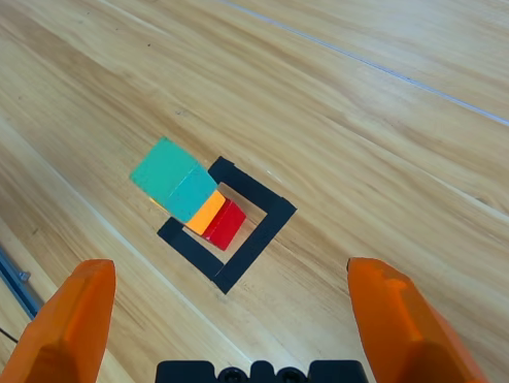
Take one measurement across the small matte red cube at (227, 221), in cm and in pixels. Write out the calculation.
True size: about 3.9 cm
Edge pixels: (213, 243), (237, 207)
Size in the image = sqrt((237 - 213)^2 + (243 - 207)^2) = 43 px
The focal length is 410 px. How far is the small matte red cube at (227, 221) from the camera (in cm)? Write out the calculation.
Depth = focal length * true size / size in the image = 410 * 3.9 / 43 = 37.2 cm
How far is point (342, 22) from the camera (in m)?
0.406
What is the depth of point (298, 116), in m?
0.396
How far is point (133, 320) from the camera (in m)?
0.400
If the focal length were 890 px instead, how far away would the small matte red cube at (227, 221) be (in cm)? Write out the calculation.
Depth = focal length * true size / size in the image = 890 * 3.9 / 43 = 80.7 cm
